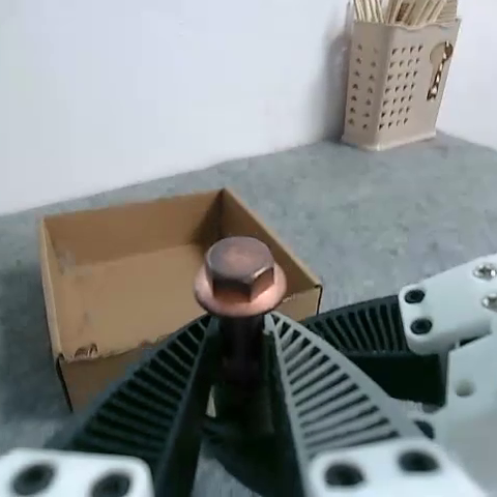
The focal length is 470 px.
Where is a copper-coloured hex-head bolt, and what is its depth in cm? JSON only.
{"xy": [240, 282], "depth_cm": 10.1}
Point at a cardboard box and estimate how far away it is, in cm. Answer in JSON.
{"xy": [120, 264], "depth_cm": 38.4}
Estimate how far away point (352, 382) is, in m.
0.095
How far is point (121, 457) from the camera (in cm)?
7.7
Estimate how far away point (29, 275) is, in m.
0.372
